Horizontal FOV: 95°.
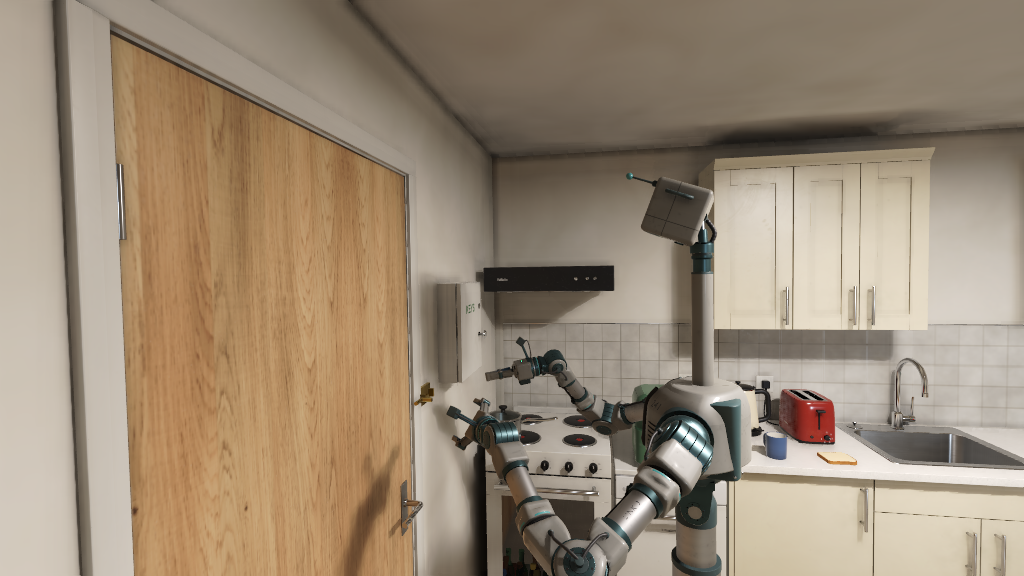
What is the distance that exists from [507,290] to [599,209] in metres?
0.758

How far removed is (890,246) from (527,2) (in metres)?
1.908

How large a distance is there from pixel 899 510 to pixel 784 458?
0.438 metres

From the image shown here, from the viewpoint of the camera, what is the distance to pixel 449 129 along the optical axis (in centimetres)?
187.7

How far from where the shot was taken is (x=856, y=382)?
2371 mm

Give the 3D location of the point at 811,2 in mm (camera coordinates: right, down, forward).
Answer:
(726, -692, 1144)

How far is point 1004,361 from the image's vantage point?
7.407ft

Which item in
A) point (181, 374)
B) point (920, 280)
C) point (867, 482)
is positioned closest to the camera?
point (181, 374)

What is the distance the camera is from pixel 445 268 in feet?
5.939

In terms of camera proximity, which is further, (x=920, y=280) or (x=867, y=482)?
(x=920, y=280)

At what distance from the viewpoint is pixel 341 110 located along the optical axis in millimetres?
1072

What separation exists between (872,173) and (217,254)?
243.5cm

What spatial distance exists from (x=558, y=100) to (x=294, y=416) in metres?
1.422

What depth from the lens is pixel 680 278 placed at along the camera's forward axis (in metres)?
2.505

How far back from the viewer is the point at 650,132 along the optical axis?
7.252ft

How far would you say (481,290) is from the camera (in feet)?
7.820

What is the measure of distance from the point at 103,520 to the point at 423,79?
1.415 m

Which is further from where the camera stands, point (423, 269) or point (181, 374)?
point (423, 269)

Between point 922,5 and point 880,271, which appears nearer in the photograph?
point 922,5

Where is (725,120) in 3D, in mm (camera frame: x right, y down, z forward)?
(926, -727, 2048)

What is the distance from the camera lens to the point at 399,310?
1385mm

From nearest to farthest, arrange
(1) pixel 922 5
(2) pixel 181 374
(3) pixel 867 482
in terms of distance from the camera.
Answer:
(2) pixel 181 374 < (1) pixel 922 5 < (3) pixel 867 482

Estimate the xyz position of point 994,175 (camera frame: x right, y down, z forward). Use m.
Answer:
(2.292, -0.535, 2.243)
